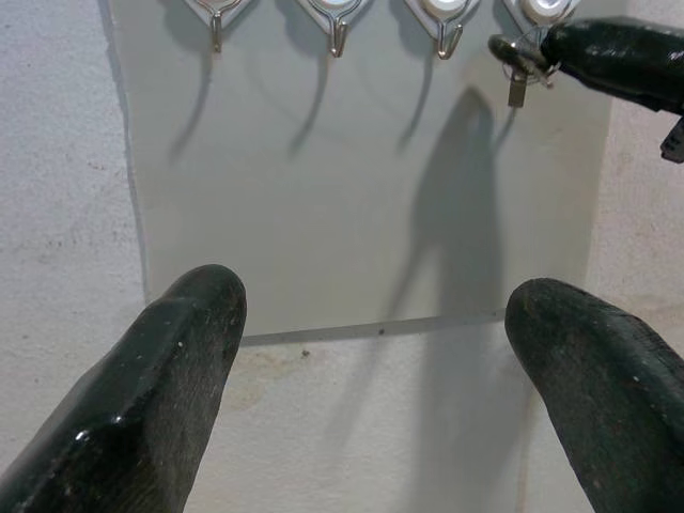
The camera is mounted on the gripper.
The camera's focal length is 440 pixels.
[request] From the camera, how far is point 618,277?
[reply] 31.7 centimetres
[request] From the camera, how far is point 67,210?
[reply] 22.8 centimetres
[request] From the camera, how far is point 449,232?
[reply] 27.6 centimetres
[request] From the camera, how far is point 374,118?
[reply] 24.6 centimetres
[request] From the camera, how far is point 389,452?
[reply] 31.5 centimetres
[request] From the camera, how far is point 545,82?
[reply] 23.0 centimetres
